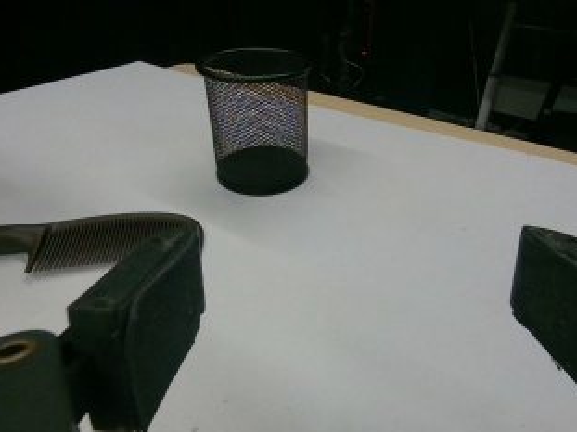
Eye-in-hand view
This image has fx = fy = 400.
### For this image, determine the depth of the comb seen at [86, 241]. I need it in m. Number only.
0.271

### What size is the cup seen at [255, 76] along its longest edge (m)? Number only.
0.122

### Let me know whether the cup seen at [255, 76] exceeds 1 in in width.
yes

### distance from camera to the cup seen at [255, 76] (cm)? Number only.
27.4

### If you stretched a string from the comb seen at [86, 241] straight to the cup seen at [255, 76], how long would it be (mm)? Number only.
160

